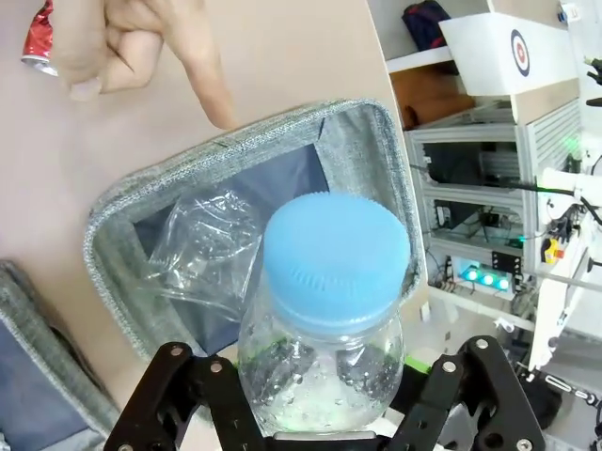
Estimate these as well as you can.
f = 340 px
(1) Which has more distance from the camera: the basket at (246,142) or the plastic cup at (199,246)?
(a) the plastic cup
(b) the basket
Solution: a
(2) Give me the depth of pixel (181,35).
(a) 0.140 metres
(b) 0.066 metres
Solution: a
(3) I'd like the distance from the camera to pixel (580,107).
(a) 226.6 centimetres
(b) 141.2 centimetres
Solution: b
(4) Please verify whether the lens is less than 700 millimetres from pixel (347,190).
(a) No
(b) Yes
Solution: b
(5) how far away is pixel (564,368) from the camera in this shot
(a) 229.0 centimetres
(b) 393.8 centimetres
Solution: a
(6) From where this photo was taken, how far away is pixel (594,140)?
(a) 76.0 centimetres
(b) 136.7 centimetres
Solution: b
